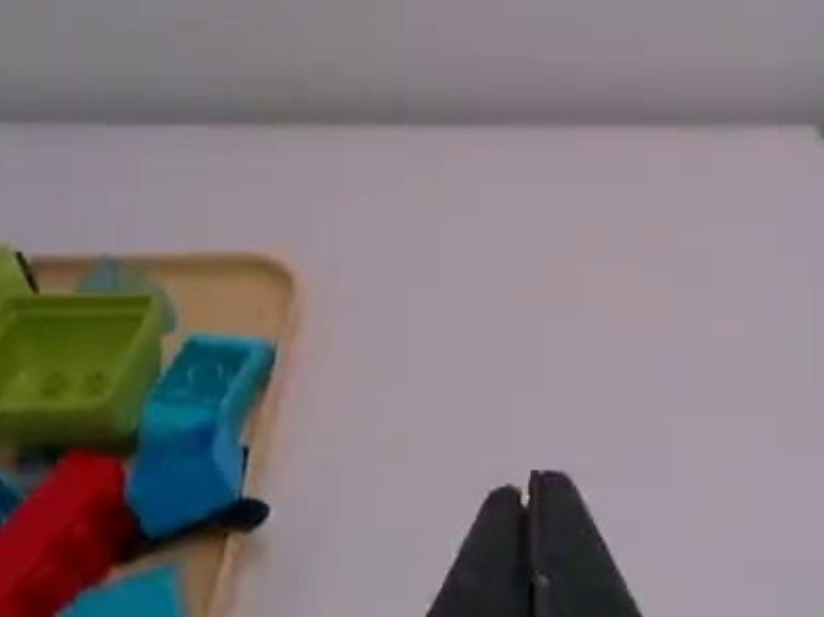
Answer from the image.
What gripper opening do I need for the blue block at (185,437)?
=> 40 mm
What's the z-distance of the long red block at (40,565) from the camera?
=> 252 mm
